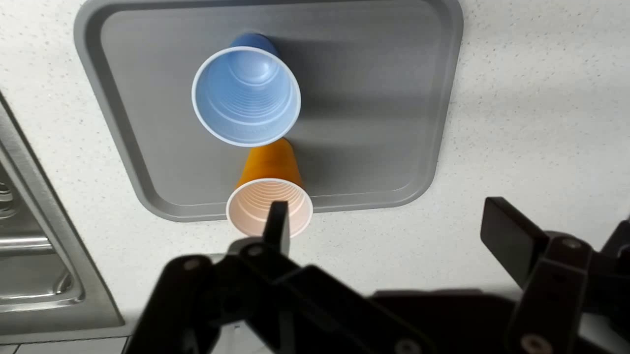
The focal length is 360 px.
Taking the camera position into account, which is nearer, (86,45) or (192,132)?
(86,45)

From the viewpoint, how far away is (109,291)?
622mm

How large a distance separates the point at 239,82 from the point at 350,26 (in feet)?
0.456

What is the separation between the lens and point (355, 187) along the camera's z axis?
0.529 m

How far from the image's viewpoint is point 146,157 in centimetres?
47.3

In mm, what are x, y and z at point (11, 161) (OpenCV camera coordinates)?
(-396, -15, 463)

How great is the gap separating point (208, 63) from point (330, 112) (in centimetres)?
19.6

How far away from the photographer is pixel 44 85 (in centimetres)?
41.2

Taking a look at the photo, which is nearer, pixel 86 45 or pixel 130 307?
pixel 86 45

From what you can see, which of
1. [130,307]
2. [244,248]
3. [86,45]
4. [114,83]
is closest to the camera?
[244,248]

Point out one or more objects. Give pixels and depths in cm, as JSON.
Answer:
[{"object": "blue cup", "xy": [246, 98], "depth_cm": 39.3}, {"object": "orange cup", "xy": [272, 164], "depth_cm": 40.2}]

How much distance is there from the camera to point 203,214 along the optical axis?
0.524m

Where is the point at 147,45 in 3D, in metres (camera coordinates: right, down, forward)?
(-0.187, -0.139, 0.393)

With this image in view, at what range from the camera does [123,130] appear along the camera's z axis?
43.7 cm

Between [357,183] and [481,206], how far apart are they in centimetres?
21.2

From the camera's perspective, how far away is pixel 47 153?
46.1 centimetres

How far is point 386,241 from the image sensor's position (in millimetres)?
603

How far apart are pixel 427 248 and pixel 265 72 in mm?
409
